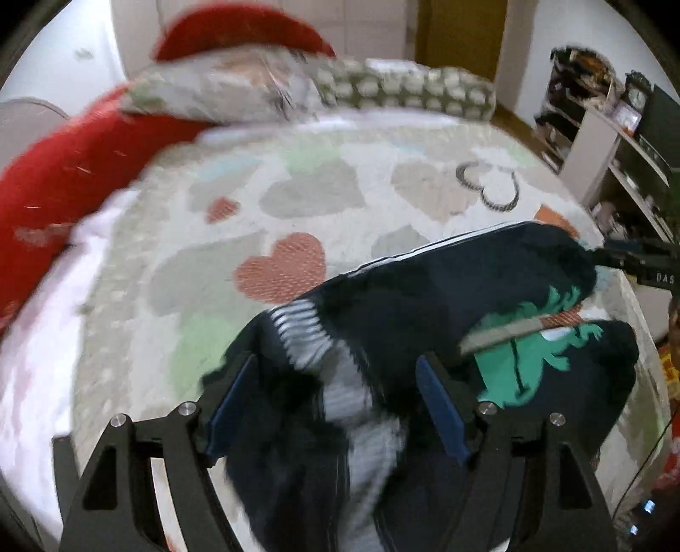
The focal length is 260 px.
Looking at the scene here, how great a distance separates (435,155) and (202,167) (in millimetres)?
375

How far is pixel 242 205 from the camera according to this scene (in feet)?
0.972

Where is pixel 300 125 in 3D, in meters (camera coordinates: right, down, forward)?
(-0.071, -0.308, 0.430)

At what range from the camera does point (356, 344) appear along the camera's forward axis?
0.177 m

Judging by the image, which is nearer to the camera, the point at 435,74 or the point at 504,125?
the point at 435,74

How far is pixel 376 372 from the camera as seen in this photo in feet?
0.541

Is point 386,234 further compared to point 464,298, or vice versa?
point 386,234

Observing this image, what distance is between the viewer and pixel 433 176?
1.057 ft

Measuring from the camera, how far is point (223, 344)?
20.7 cm

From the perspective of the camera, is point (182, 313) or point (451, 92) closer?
point (182, 313)

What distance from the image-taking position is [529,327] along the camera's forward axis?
7.46 inches

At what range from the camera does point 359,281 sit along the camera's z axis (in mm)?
220

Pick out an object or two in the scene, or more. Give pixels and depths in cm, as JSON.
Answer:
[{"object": "heart-patterned bedspread", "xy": [298, 191], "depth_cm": 30.4}]

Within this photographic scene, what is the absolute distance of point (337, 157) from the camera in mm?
344

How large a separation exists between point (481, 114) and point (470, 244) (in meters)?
0.454

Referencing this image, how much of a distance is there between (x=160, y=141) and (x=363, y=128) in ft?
1.298

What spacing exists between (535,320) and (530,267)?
0.066m

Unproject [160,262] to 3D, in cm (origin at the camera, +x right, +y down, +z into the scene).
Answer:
(-21.0, -2.8, 25.7)
